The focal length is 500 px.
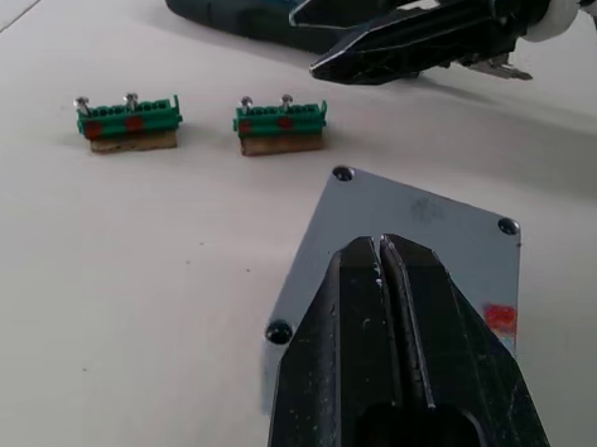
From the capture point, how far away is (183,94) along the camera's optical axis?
0.928ft

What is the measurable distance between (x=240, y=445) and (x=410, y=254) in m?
0.12

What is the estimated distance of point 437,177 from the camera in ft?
0.86

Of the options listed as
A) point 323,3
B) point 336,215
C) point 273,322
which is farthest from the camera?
point 323,3

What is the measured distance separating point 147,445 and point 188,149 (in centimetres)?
14.2

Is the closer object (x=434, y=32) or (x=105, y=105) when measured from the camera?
(x=434, y=32)

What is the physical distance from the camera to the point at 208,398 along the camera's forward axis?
0.18 m

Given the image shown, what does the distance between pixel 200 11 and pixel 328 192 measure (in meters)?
0.19

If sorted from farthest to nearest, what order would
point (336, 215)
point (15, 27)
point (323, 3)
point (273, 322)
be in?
point (15, 27), point (323, 3), point (336, 215), point (273, 322)

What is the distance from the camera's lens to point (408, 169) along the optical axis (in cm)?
26.4

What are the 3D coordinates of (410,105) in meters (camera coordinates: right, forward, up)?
(0.069, 0.298, 0.072)

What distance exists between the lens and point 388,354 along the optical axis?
6.3cm

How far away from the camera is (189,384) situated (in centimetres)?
18.6

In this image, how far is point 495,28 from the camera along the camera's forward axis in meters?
0.19

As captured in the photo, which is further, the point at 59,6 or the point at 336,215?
the point at 59,6

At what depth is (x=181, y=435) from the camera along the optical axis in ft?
0.57

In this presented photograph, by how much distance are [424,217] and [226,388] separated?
0.10m

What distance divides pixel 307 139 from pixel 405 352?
0.689ft

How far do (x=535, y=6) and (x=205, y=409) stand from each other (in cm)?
20.5

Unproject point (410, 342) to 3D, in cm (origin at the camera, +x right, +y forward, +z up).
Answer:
(1.5, 6.4, -1.6)

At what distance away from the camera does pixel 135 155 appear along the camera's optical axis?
0.25 meters

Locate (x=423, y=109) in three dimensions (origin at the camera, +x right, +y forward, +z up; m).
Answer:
(0.076, 0.297, 0.070)

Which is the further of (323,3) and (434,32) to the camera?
(323,3)
